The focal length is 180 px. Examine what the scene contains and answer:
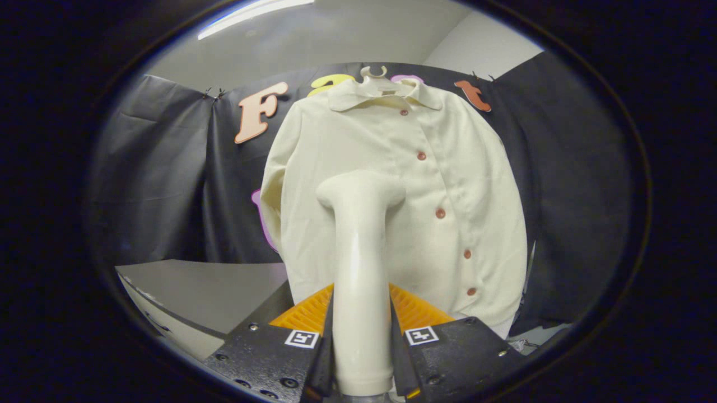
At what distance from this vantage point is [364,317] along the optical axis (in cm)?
8.7

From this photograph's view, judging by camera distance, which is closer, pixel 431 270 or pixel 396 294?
pixel 396 294

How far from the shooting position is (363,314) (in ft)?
0.292

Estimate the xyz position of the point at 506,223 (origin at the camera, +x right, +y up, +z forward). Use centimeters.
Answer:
(24.5, -2.8, 24.1)

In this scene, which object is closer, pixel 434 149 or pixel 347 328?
pixel 347 328

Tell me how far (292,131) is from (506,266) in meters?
0.451

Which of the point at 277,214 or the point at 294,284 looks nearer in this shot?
the point at 294,284

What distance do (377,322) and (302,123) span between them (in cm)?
32.6

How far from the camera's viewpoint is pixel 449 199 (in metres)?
0.249

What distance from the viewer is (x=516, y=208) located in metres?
0.242

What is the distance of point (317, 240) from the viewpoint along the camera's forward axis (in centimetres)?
23.0

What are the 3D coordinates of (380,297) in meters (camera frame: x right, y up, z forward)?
(0.011, -0.062, 0.100)

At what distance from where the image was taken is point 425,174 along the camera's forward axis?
0.256m

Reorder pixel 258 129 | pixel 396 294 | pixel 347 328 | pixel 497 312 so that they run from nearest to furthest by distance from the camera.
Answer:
1. pixel 347 328
2. pixel 396 294
3. pixel 497 312
4. pixel 258 129

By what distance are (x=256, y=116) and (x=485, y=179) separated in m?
0.834

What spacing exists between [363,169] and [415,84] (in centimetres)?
27.4

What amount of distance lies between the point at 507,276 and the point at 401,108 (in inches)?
15.28

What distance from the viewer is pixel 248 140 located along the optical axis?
587 mm

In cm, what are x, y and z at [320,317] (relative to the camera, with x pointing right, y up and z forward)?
(-2.5, -7.4, 8.9)

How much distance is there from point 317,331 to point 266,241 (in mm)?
644

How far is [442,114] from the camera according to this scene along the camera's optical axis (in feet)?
0.949

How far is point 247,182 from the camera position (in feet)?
1.944

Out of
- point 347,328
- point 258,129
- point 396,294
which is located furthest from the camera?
point 258,129
